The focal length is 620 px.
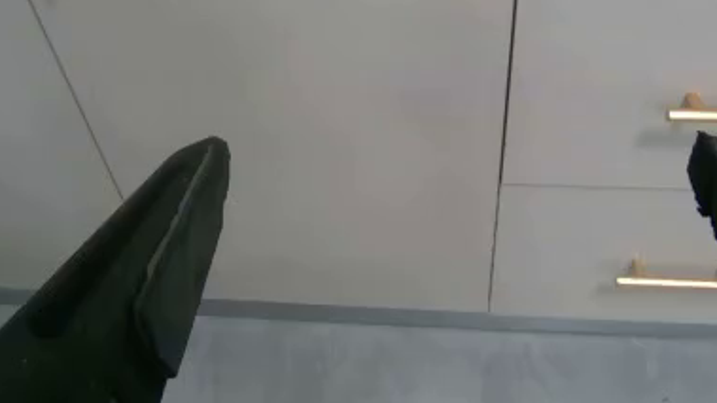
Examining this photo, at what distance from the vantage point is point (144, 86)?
59.4cm

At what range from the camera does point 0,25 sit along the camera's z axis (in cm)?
55.8

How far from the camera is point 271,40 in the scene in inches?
21.26

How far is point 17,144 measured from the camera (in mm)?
671

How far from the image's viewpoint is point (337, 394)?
0.80 m

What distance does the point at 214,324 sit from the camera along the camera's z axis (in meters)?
0.89

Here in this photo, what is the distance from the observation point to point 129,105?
2.018 ft

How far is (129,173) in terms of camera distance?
691 millimetres
